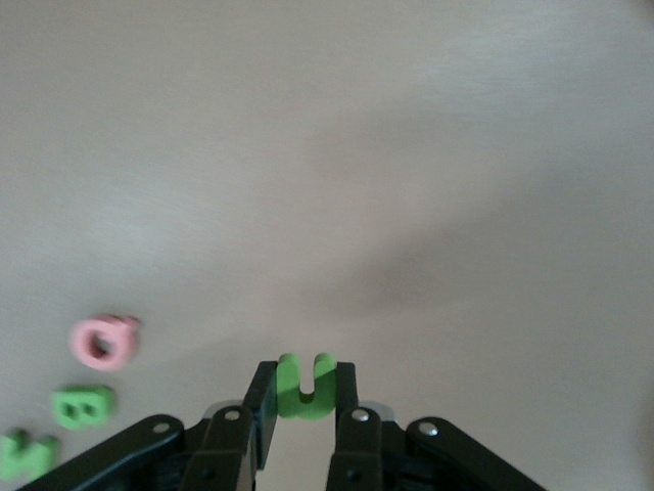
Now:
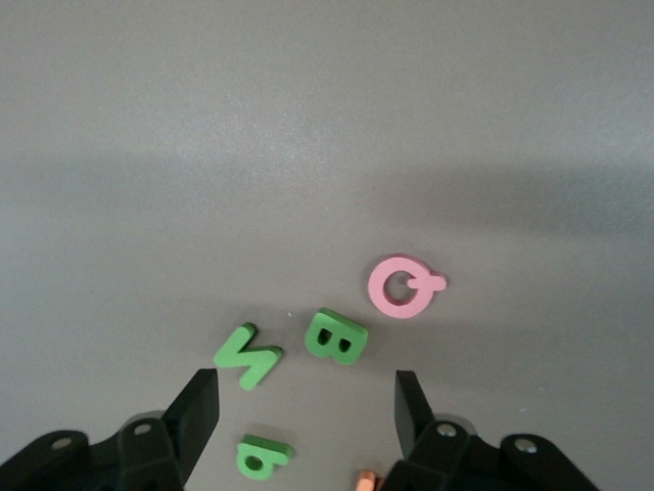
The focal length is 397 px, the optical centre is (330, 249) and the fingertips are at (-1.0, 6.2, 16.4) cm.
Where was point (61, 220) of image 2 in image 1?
out of view
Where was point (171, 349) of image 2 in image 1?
out of view
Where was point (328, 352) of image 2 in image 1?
[80, 422]
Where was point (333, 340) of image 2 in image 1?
[77, 410]
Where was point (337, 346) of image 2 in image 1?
[85, 413]
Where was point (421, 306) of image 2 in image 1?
[121, 351]
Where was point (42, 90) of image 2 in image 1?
out of view
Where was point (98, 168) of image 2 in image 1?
out of view
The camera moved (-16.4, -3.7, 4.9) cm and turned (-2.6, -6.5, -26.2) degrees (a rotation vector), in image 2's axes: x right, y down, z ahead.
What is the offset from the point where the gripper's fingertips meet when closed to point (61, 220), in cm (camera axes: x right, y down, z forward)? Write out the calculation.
In image 1: out of view, so can't triangulate
Depth by eye ≈ 24.3 cm
Right of the camera = (x - centre x) × depth / focal length = (61 - 330) × 24.3 / 397 = -16.5 cm
Down from the camera = (y - centre y) × depth / focal length = (220 - 249) × 24.3 / 397 = -1.8 cm
From the fingertips = (right, down, depth) - fingertips = (-16.5, -1.8, 24.3) - (-1.0, 6.2, 16.4) = (-15.5, -8.0, 7.9) cm
Would closing now pinch that exact spot? no
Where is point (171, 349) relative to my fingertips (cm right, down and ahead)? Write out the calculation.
In image 1: out of view, so can't triangulate
Depth by eye ≈ 24.7 cm
Right of the camera = (x - centre x) × depth / focal length = (171 - 330) × 24.7 / 397 = -9.9 cm
Down from the camera = (y - centre y) × depth / focal length = (349 - 249) × 24.7 / 397 = 6.2 cm
From the fingertips = (right, down, depth) - fingertips = (-9.9, 6.2, 24.7) - (-1.0, 6.2, 16.4) = (-8.9, 0.0, 8.3) cm
Would closing now pinch that exact spot? no
